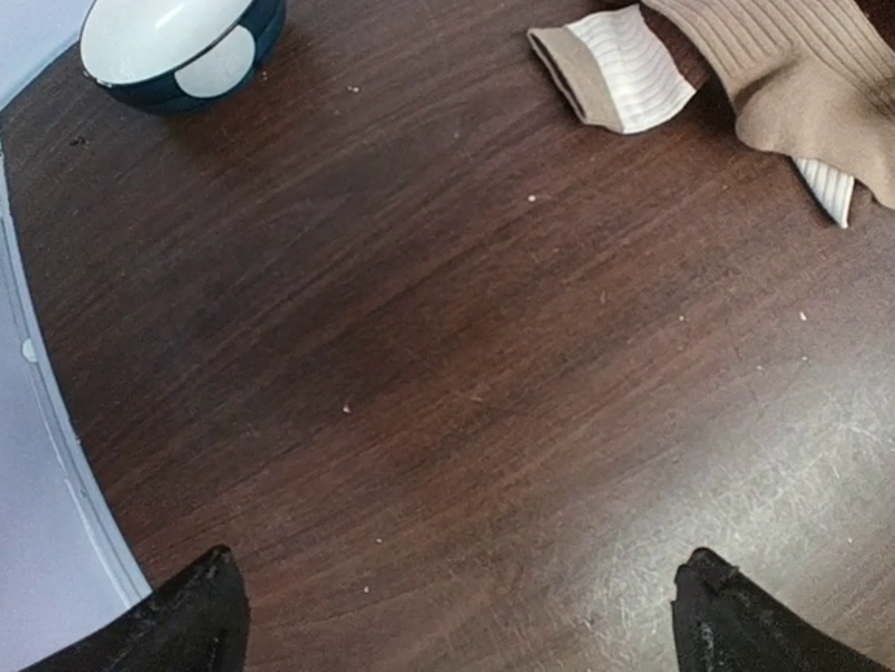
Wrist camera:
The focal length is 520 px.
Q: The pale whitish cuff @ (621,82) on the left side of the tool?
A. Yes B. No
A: B
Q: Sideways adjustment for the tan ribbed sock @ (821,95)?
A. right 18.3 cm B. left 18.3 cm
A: A
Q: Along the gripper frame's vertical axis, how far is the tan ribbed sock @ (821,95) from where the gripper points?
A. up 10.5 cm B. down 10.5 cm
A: A
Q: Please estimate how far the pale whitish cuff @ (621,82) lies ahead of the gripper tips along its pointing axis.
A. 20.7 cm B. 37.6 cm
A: A
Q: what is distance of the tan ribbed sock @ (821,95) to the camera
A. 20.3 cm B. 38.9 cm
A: A
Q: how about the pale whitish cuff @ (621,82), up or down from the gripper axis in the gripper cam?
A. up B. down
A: A
